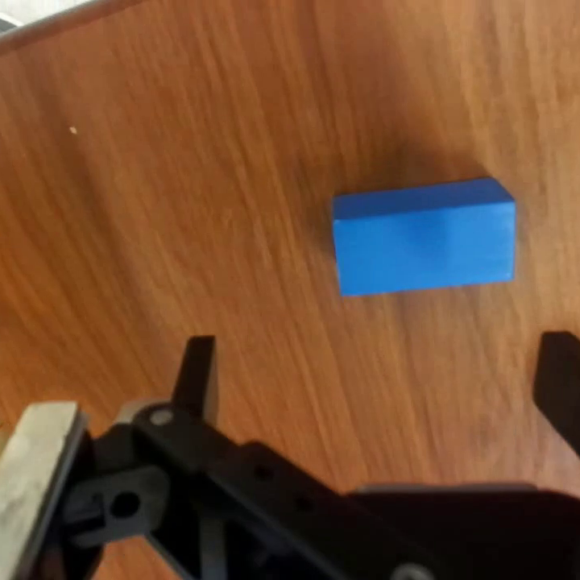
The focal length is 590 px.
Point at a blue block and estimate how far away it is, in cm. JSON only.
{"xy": [420, 236], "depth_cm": 19.5}
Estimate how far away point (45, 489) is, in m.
0.092
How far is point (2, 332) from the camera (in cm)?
26.2
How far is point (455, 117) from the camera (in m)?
0.208
